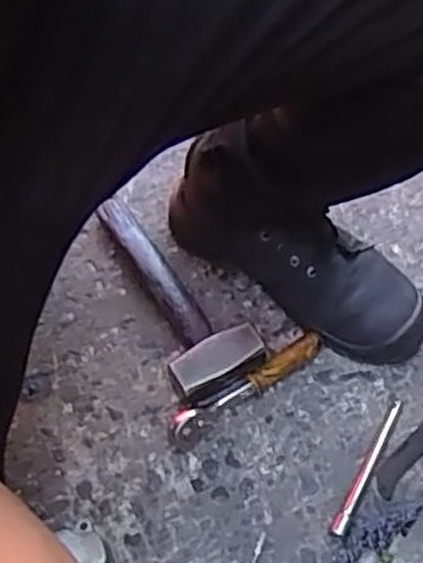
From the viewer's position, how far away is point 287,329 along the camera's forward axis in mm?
761

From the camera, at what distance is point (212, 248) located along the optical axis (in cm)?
77.6

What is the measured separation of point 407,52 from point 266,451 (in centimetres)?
38.9

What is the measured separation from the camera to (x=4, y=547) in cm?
38.6

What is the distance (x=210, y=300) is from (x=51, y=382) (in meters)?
0.18

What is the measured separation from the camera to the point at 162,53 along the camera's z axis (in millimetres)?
463

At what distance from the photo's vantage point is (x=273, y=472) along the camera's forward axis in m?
0.68

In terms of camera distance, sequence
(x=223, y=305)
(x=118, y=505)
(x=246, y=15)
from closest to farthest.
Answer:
(x=246, y=15) < (x=118, y=505) < (x=223, y=305)

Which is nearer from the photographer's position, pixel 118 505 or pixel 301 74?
pixel 301 74

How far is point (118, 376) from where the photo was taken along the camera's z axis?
0.74 metres

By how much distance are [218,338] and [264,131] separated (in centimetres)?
19.6

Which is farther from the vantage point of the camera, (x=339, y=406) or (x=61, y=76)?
(x=339, y=406)

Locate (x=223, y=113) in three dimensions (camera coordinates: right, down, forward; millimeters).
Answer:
(8, -100, 467)

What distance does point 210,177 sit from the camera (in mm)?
673

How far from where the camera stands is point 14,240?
480mm

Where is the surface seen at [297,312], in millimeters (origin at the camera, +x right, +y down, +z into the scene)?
(86, 31, 745)

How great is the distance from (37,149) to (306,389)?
0.37 m

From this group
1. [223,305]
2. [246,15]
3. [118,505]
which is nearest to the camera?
[246,15]

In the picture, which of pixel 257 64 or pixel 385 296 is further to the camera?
pixel 385 296

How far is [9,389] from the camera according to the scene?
1.701ft

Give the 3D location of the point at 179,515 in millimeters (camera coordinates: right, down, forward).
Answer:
(-29, 211, 658)

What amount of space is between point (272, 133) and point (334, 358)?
0.24m

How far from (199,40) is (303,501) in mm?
407
